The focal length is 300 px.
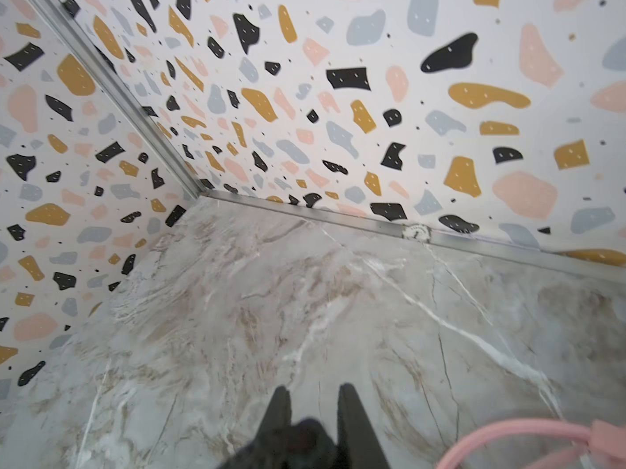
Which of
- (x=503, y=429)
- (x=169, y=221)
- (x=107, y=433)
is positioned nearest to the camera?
(x=503, y=429)

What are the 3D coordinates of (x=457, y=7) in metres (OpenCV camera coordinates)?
(0.115, -0.170, 0.234)

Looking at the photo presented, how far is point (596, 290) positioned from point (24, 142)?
85.4 cm

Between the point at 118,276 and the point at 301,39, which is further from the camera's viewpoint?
the point at 118,276

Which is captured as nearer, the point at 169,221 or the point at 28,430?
the point at 28,430

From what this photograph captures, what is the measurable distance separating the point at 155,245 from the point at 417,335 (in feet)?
1.915

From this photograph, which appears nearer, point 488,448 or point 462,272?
point 488,448

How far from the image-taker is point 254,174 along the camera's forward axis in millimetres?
591

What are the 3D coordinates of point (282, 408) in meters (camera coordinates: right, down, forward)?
(-0.008, 0.042, 0.076)

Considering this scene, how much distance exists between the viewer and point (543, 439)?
0.235 metres

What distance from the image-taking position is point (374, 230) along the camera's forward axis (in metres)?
0.453

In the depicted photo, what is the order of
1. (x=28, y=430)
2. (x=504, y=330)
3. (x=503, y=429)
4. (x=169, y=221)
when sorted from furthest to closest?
(x=169, y=221)
(x=28, y=430)
(x=504, y=330)
(x=503, y=429)

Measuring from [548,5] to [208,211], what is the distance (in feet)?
2.018

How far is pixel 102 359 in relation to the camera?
0.496m

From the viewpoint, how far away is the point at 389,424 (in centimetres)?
28.2

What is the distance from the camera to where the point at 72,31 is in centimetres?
53.4

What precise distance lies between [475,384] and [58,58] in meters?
0.800

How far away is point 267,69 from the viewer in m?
0.385

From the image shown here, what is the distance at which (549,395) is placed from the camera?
0.250m

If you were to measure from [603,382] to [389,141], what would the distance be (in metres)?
0.288

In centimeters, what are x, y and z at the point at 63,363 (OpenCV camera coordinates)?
(-44.0, 21.3, 53.0)

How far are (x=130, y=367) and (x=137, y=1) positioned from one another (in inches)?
19.84

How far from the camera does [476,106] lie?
280 millimetres
